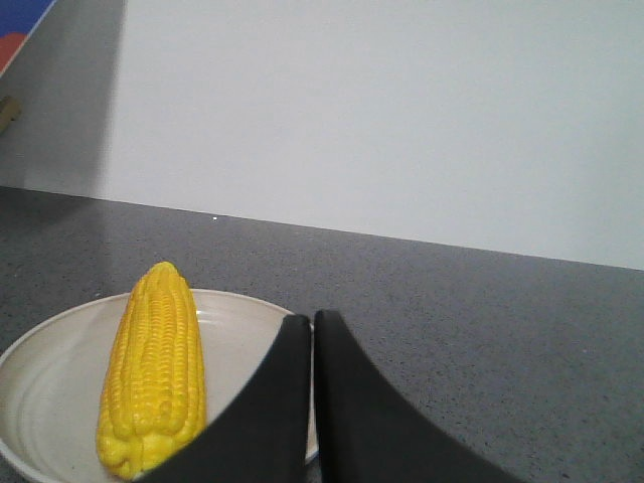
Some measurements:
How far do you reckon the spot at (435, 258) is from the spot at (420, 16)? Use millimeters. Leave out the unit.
288
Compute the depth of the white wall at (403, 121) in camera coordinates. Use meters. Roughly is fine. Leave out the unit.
0.63
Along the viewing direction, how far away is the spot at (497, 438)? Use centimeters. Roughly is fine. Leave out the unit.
30
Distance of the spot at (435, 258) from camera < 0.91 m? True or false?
True.
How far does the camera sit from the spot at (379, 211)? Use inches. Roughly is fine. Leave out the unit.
26
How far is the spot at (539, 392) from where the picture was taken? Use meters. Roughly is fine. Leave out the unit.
0.35
